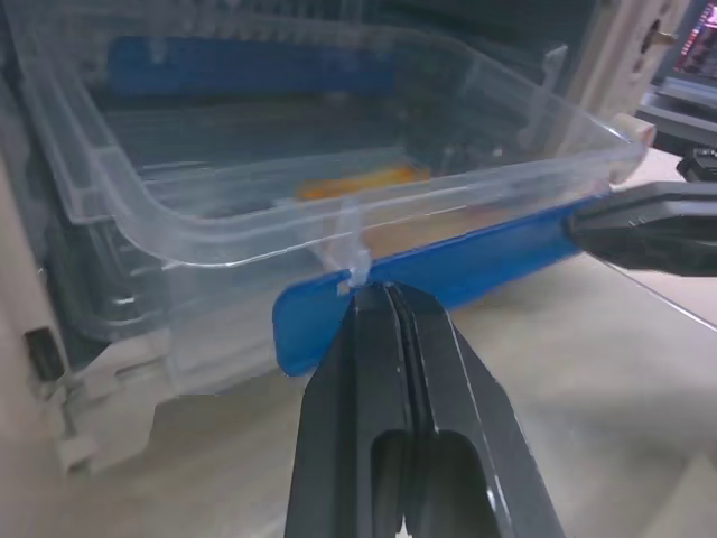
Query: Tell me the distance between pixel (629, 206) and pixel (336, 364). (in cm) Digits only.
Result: 12.8
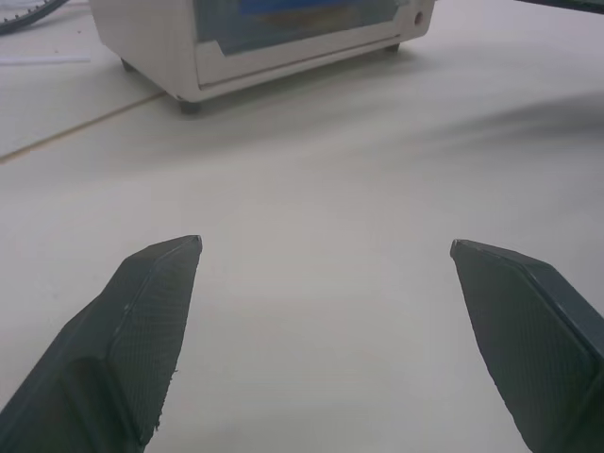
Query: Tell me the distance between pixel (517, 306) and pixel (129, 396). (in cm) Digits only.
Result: 7.3
